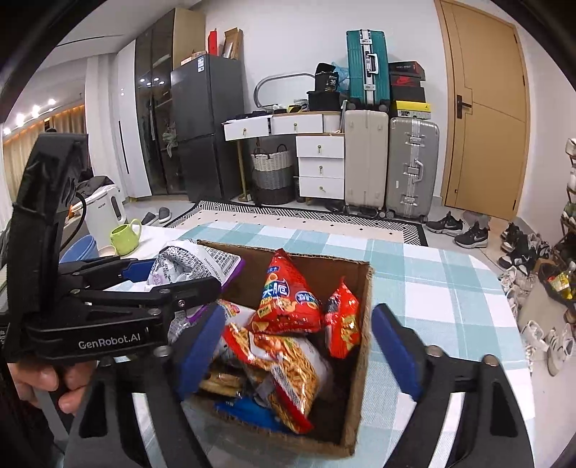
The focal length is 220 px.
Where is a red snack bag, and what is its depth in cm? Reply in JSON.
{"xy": [288, 307], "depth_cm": 14.8}
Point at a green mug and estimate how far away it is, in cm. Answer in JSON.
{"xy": [125, 239], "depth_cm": 57.9}
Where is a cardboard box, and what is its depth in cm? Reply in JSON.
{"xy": [334, 419], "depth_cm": 14.5}
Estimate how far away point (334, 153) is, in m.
1.42
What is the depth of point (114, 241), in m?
0.55
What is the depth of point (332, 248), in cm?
39.3
